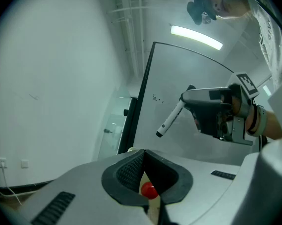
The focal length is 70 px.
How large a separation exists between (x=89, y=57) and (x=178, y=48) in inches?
61.07

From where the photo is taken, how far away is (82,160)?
1.259 meters

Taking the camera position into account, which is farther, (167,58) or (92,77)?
(92,77)

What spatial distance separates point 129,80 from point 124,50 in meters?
1.226

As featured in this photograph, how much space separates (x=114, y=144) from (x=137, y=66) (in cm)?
292.4

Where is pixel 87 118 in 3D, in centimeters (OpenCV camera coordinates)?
(-111.9, 11.0, 138.4)

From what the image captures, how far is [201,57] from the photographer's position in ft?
1.444

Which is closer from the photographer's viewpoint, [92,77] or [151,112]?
[151,112]

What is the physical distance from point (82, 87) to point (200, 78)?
1.664 meters

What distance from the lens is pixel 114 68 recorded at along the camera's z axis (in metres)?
1.954

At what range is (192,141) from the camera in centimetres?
22.9

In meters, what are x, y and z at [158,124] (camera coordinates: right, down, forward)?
(0.062, 0.041, 0.252)

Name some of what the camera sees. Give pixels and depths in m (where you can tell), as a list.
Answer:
- whiteboard (194, 77): 0.335 m
- red knob (148, 190)

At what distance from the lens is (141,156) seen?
0.308 ft

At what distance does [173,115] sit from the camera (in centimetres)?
14.5

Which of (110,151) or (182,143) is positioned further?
(110,151)

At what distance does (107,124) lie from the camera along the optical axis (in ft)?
6.858

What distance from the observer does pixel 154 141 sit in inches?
9.17
